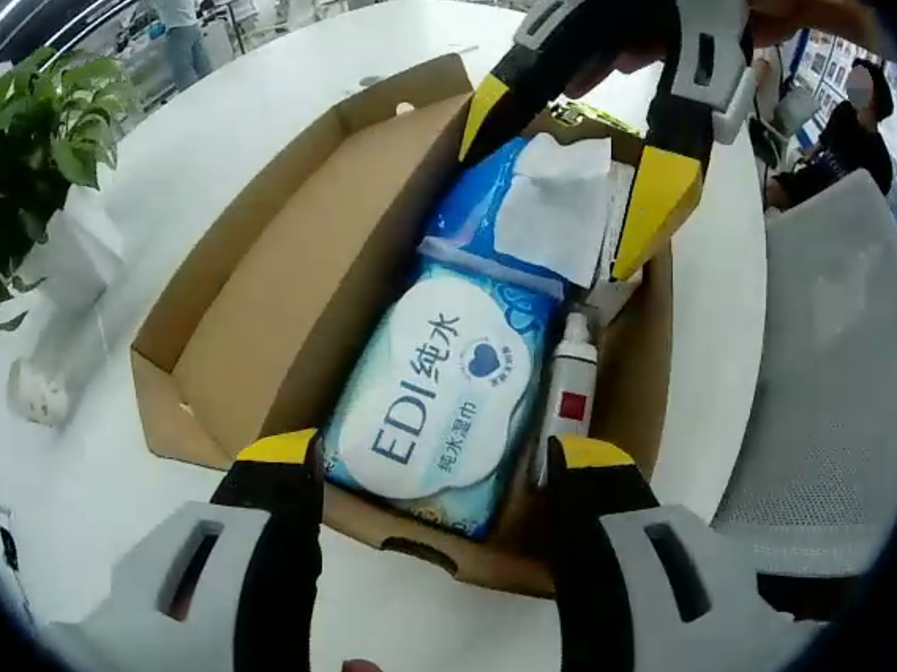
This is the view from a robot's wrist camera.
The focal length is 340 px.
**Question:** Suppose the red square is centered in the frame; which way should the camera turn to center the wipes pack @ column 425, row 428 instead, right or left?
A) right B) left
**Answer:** B

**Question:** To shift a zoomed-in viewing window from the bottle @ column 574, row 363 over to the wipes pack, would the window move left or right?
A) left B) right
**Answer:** A

